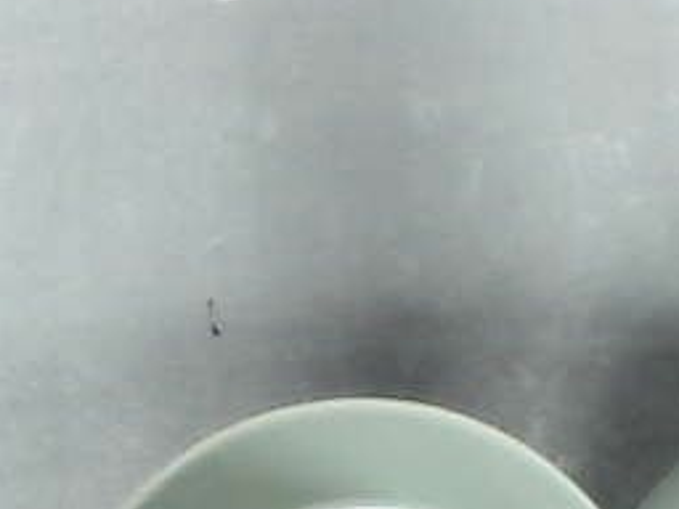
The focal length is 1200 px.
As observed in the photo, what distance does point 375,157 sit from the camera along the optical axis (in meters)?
0.498

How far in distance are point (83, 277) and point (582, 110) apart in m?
0.213

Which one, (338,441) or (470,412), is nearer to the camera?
(338,441)

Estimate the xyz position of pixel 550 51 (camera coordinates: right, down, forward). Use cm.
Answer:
(8.8, -8.4, 51.2)

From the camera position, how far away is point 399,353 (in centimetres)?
46.5

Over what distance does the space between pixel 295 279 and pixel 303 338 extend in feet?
0.081

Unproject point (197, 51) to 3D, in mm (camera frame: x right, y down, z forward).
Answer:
(-59, -85, 522)

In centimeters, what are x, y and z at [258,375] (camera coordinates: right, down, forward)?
(-3.1, 4.7, 46.5)

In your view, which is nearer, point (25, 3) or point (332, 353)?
point (332, 353)

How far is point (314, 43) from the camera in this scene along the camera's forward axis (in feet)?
1.709

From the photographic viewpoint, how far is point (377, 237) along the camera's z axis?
48.5 centimetres

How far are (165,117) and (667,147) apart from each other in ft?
0.676

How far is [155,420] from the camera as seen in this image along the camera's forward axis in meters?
0.460

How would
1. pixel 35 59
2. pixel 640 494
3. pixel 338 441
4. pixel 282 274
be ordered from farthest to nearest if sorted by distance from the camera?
pixel 35 59 → pixel 282 274 → pixel 640 494 → pixel 338 441

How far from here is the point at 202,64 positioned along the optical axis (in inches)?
20.46

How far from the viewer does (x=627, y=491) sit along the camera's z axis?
43.9 cm

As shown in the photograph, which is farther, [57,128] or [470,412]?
[57,128]

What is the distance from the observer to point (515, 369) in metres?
0.460

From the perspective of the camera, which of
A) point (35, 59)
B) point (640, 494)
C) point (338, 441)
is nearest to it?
point (338, 441)

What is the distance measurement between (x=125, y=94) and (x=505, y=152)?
159 mm

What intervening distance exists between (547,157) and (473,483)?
38.5 centimetres

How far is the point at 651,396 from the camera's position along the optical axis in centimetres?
45.2

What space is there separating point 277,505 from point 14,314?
37.8cm
